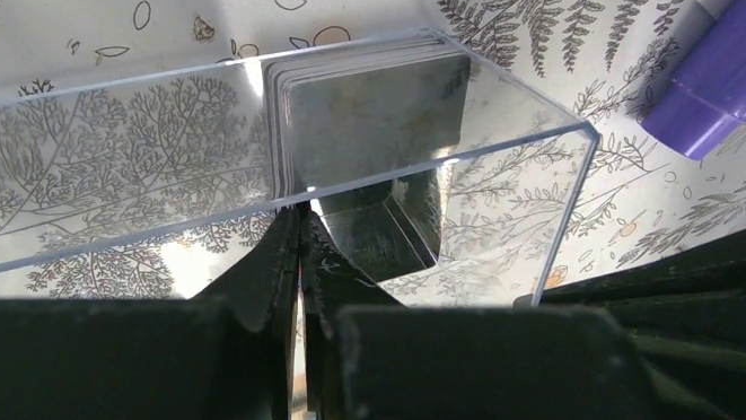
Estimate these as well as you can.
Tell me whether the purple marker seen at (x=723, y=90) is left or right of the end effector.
right
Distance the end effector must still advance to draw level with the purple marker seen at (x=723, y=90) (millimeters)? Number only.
47
